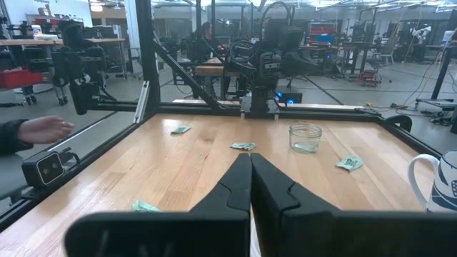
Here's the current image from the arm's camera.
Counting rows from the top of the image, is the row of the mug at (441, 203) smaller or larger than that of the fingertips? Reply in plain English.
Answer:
The row number is larger for the mug at (441, 203).
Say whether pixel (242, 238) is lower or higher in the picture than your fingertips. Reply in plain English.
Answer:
In the picture, pixel (242, 238) appears lower than the fingertips.
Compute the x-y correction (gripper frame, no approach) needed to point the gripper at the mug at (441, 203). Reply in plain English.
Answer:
To center the mug at (441, 203) on the tool axis, the gripper moves 24.9 centimeters to the right and 12.7 centimeters down.
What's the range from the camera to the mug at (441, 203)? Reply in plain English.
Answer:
The mug at (441, 203) lies at roughly 28.0 centimeters from the camera.
